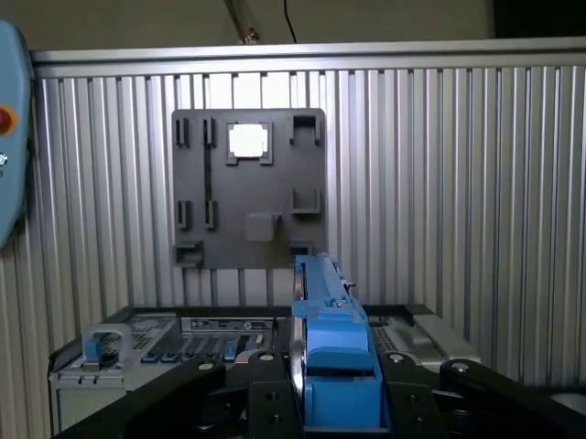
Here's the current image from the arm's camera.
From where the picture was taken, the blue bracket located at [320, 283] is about 0.152 meters away.
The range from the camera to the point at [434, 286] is 0.502 meters.
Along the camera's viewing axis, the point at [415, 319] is 0.437 meters out.
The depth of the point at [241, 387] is 0.095 meters.
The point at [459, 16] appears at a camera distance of 1.248 meters.
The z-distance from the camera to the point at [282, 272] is 0.503 meters.
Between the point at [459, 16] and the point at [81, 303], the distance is 1.424 meters.
